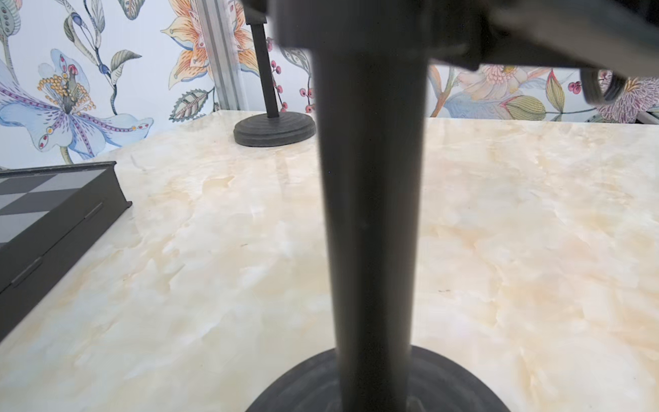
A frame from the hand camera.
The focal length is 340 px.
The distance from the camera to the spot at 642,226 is 22.3 cm.
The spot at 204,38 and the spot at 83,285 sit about 56.2 cm from each other.
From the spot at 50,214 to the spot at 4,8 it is 31.8 cm.
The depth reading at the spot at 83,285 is 23.9 cm.
